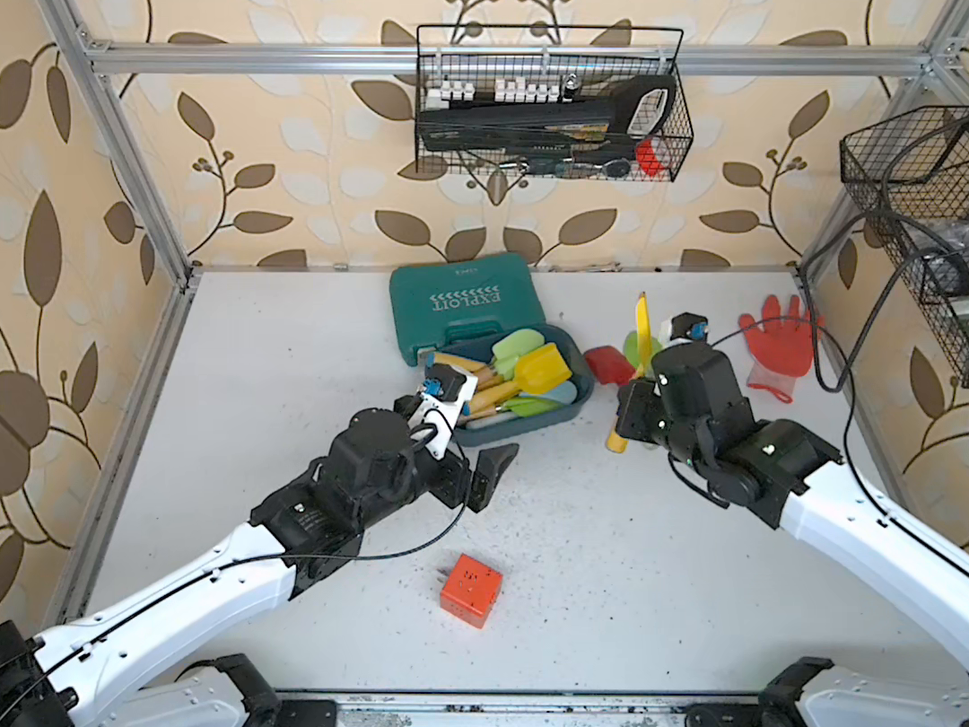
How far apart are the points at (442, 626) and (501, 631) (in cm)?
7.4
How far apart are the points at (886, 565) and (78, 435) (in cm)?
99.4
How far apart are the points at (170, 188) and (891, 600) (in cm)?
112.7
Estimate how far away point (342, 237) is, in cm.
121.7
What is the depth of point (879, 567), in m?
0.483
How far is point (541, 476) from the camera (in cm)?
96.9
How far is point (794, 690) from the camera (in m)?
0.651
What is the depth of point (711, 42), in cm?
93.2
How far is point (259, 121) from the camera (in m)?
1.036
